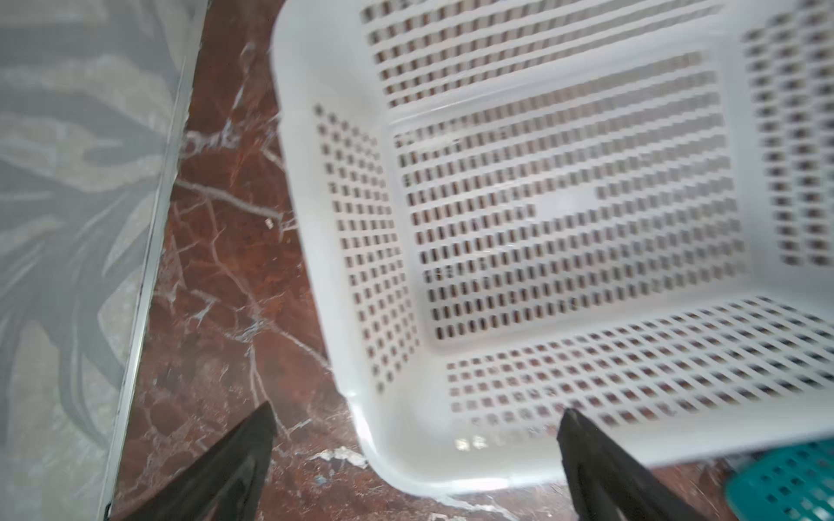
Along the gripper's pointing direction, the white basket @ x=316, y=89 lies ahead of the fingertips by 0.131 meters.
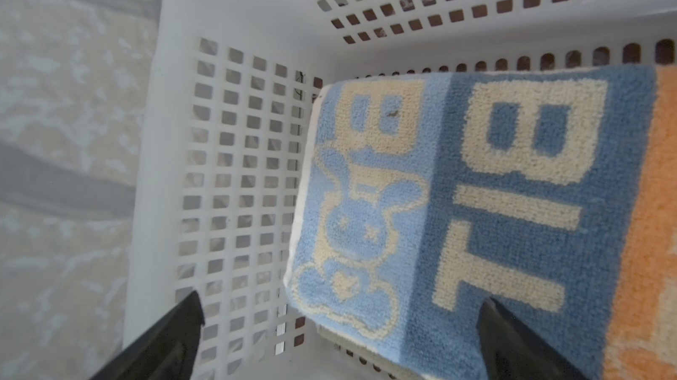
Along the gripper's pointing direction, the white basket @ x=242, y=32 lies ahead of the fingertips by 0.101 meters.
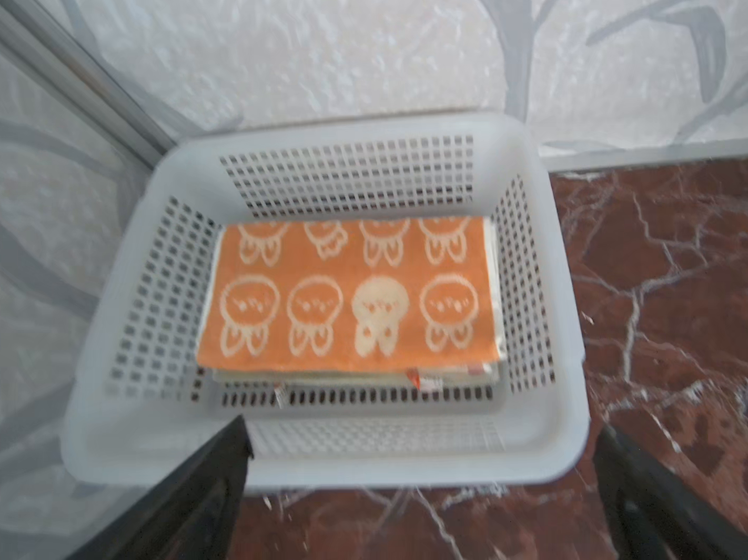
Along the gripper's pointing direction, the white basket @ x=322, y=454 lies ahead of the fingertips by 0.087 meters.
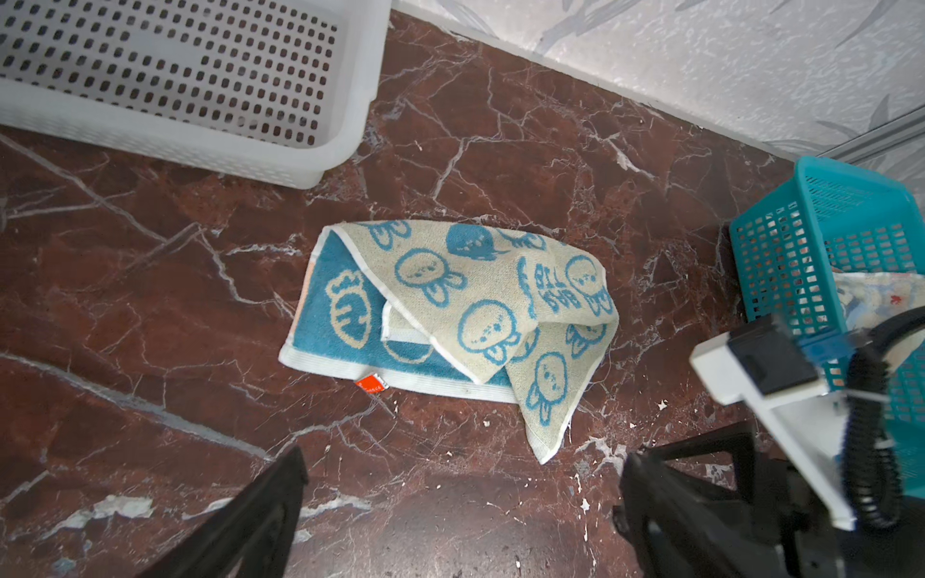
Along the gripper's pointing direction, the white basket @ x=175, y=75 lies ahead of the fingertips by 0.265 meters.
